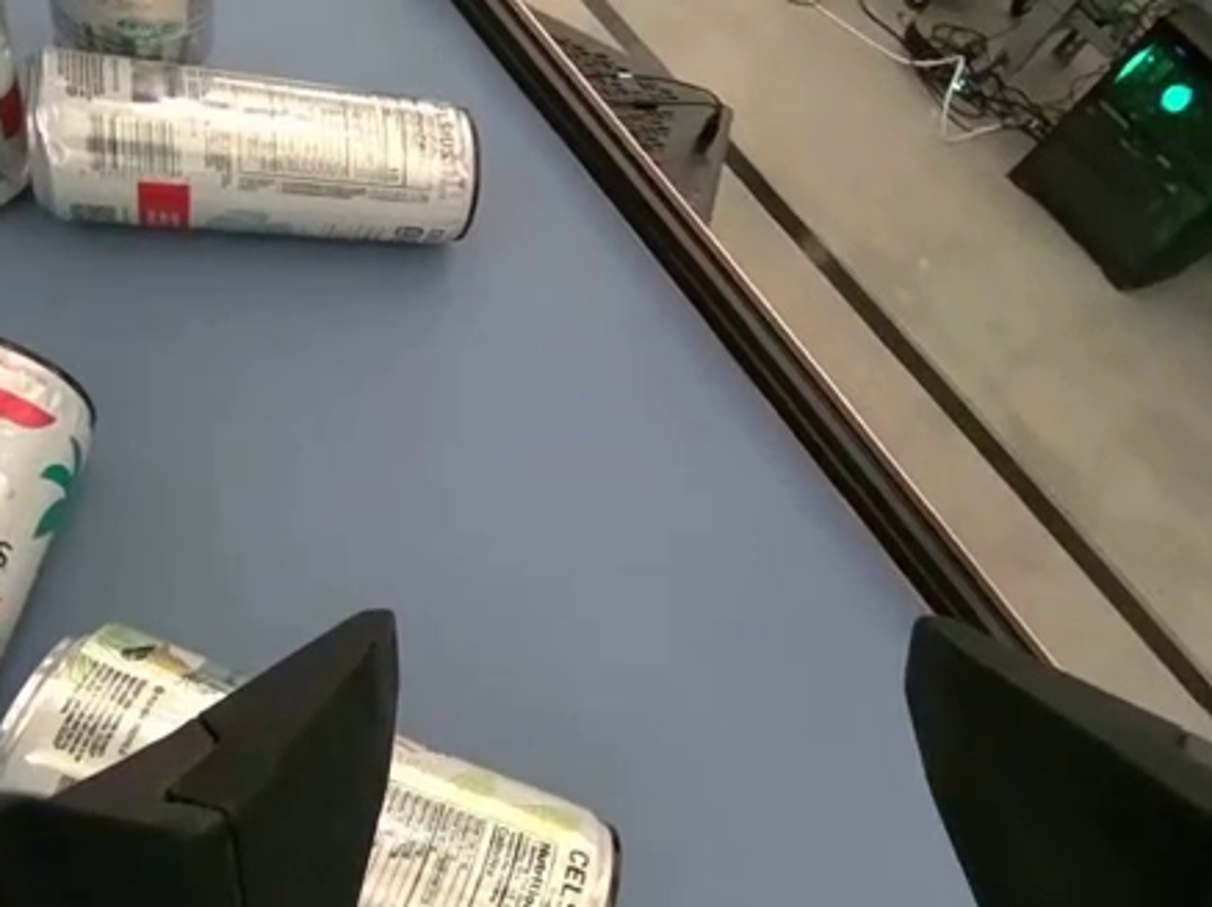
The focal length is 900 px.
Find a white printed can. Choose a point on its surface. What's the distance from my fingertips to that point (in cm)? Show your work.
Where the fingertips would meet: pixel (677, 650), depth ~ 10.9 cm
White printed can: pixel (175, 147), depth ~ 30.9 cm
Forward = object depth - fingertip depth = 30.9 - 10.9 = 20.0 cm
Right of the fingertips ~ -15.5 cm
Down from the fingertips ~ -14.1 cm
Distance = sqrt(forward**2 + right**2 + down**2) = sqrt(20.0**2 + (-15.5)**2 + (-14.1)**2) = 29.0 cm
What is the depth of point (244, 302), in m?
0.343
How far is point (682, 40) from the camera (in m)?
2.228
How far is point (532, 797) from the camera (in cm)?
24.8
